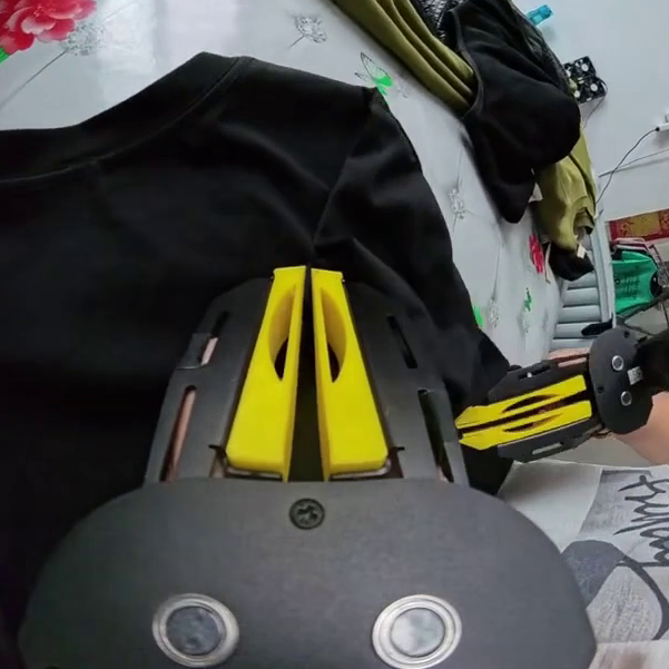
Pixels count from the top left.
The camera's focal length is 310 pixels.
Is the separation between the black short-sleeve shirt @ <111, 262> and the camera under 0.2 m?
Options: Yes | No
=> Yes
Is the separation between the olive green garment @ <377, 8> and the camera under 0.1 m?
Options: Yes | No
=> No
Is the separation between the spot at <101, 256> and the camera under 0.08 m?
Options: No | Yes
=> No
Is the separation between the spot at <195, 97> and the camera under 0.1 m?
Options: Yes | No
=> No
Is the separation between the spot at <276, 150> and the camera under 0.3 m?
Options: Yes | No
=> Yes
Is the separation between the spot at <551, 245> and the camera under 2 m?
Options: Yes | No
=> Yes
